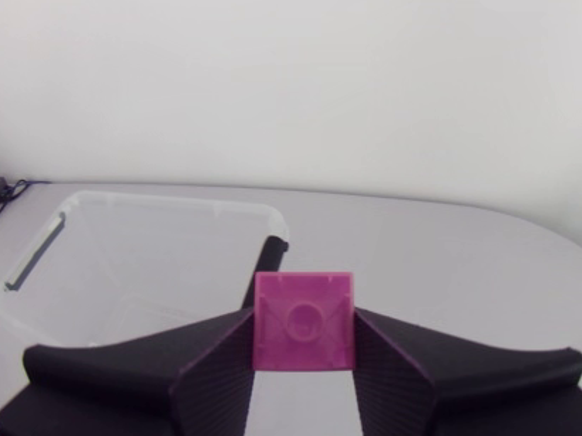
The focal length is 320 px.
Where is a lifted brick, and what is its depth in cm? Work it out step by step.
Location: (303, 310)
Endpoints: (303, 272), (303, 371)
Size in pixels = 371 − 272 = 99 px
True size ≈ 3.1 cm
Distance = focal length × true size / size in pixels = 320 × 3.1 / 99 = 10.0 cm
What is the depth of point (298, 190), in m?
0.611
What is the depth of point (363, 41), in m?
0.411
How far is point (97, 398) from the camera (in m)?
0.036
